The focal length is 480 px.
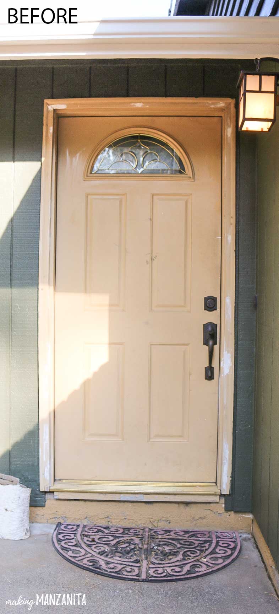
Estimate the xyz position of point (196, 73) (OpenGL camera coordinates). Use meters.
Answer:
(0.32, 1.33, -2.71)

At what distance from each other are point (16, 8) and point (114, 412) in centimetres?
212

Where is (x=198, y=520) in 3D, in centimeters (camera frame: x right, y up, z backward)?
(34, -123, -275)

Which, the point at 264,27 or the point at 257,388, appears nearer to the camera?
the point at 264,27

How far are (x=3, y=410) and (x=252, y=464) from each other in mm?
1477

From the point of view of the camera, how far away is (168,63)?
2705 mm

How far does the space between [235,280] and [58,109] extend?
4.67ft

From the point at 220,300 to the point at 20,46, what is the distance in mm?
1657

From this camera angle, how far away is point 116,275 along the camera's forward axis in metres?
2.81

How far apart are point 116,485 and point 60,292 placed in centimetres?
117

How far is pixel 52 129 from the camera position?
275cm

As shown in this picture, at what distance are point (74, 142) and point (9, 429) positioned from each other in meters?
1.73

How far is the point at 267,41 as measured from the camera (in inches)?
82.4

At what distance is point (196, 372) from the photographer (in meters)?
2.79

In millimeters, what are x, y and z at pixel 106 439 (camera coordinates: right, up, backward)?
(-197, -783, -2818)

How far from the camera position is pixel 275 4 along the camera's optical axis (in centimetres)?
219

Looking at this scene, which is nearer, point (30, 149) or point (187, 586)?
point (187, 586)

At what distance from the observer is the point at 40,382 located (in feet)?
9.02

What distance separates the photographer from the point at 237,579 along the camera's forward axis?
2285 millimetres

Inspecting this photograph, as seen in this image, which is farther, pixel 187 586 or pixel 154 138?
pixel 154 138

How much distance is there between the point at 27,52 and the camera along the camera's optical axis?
224 cm
